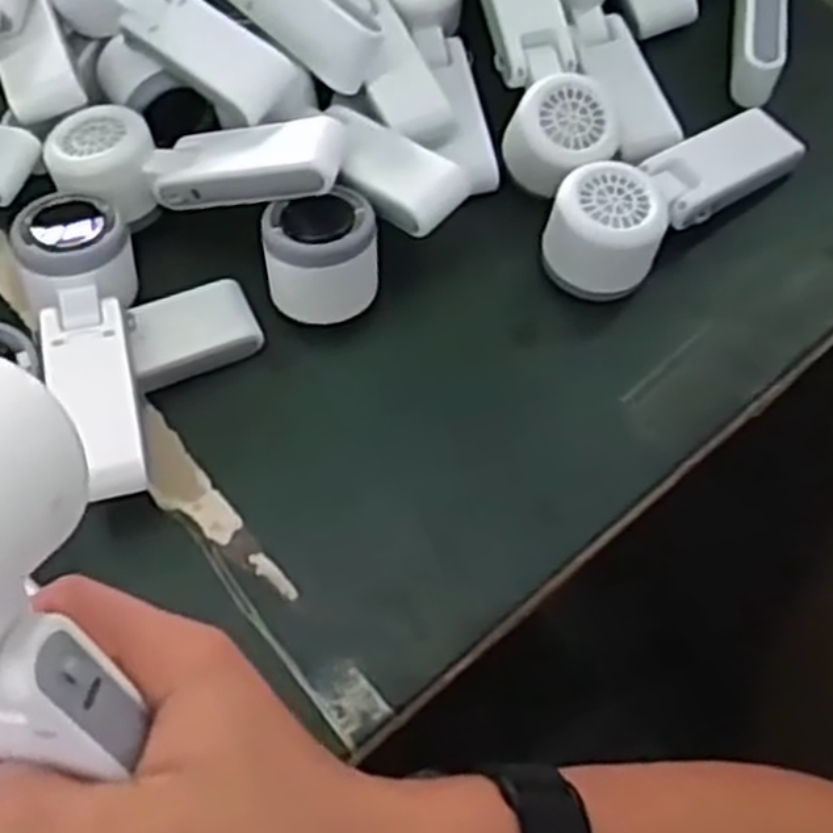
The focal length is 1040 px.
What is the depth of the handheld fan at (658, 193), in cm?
57.1
